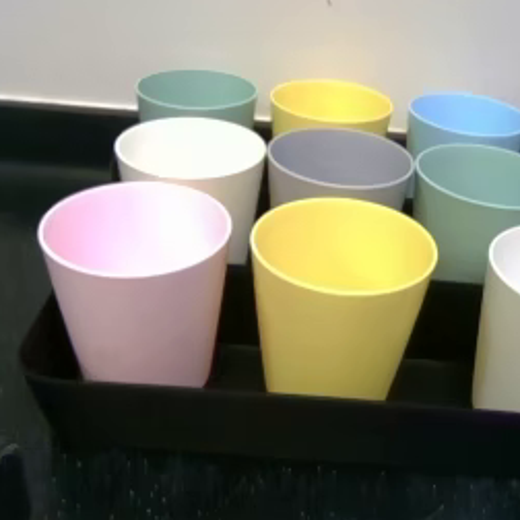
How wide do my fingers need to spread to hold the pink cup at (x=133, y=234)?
roughly 6.4 centimeters
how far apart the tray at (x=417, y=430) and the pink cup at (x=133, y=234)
roughly 14.8 centimeters
